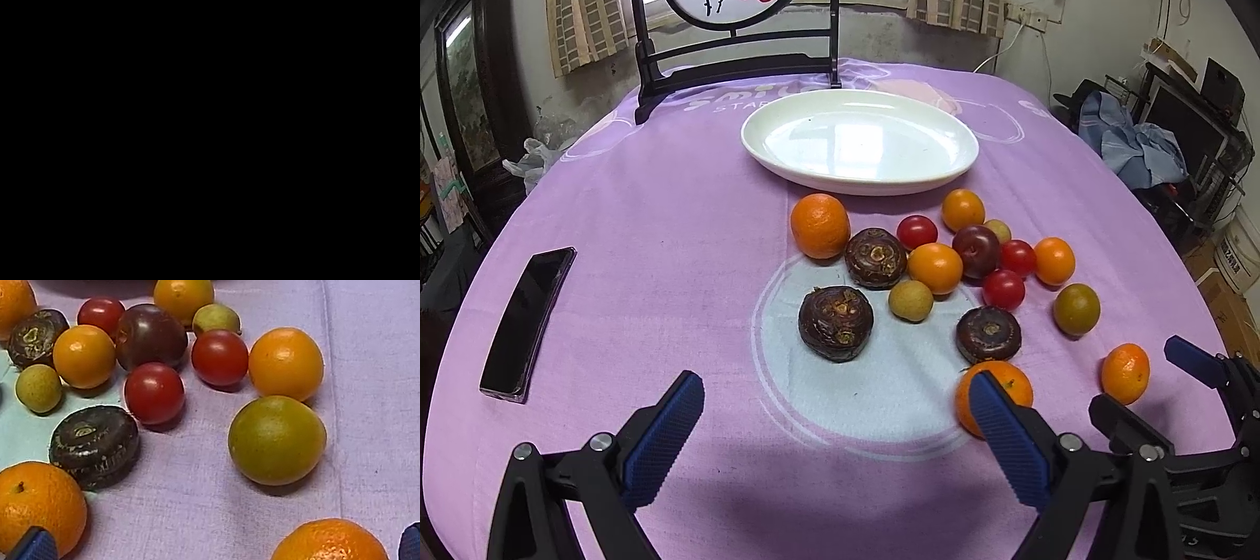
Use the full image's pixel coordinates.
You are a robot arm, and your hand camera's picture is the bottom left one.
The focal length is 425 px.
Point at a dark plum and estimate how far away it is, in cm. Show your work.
Location: (150, 338)
Edges: (116, 338), (186, 334)
Span in pixels = sqrt((186 - 116)**2 + (338 - 334)**2) = 70 px
Physical span ~ 3.6 cm
Distance = focal length * physical span / span in pixels = 425 * 3.6 / 70 = 21.9 cm
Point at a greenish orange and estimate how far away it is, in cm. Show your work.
Location: (276, 440)
Edges: (237, 412), (313, 469)
Span in pixels = sqrt((313 - 237)**2 + (469 - 412)**2) = 95 px
Physical span ~ 3.9 cm
Distance = focal length * physical span / span in pixels = 425 * 3.9 / 95 = 17.4 cm
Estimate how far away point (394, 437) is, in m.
0.20
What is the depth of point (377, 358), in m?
0.23
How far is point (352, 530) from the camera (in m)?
0.14
